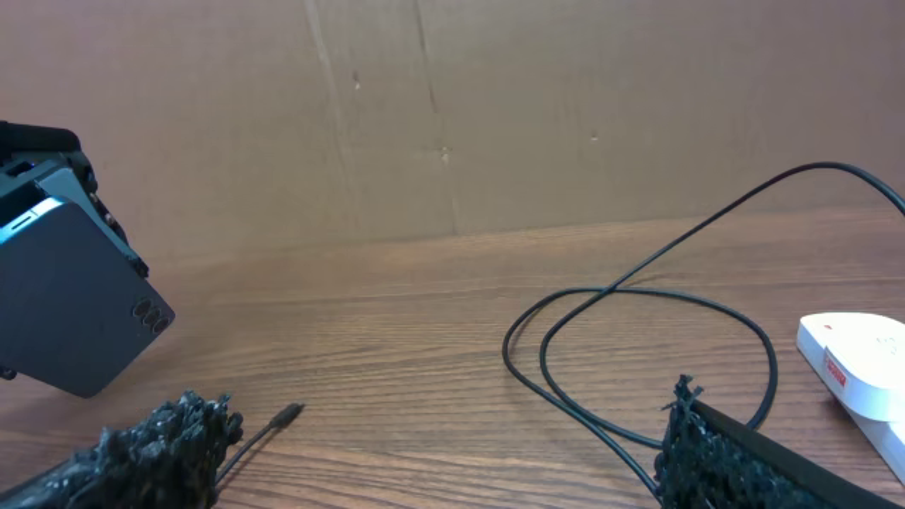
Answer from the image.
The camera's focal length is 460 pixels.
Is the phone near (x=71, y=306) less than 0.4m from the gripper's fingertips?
yes

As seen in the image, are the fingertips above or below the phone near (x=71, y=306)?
below

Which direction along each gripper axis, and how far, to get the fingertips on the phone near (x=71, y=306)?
0.209m left; 0.060m down; 0.142m forward

